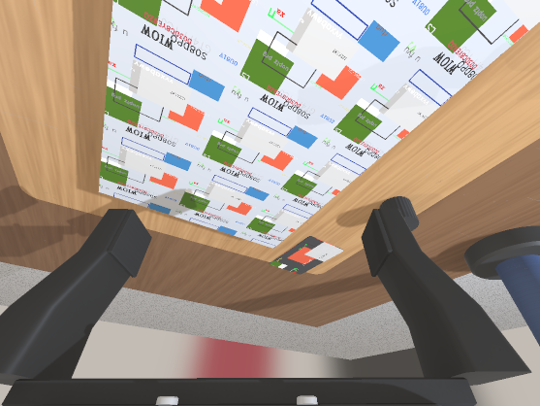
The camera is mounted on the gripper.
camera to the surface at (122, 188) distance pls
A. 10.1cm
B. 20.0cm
B
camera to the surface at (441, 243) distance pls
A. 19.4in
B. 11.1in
B
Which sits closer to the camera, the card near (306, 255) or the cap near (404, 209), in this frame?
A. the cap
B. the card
A
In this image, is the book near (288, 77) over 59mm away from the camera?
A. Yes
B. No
A
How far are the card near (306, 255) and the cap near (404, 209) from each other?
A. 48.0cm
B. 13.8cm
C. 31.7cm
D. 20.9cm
B
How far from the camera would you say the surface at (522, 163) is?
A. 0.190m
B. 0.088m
A
